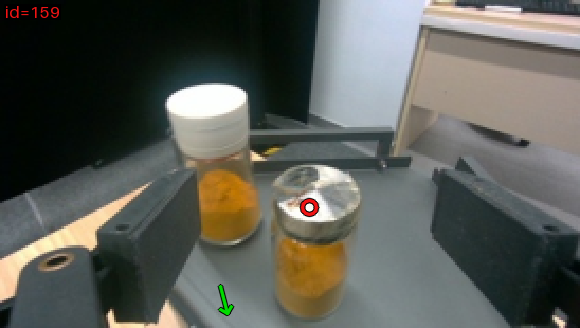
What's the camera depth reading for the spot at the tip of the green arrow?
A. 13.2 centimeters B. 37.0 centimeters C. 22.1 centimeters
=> C
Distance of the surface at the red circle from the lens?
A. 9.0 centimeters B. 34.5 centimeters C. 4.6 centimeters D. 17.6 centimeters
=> D
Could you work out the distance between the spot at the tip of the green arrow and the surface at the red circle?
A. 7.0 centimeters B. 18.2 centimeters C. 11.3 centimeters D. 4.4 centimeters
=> C
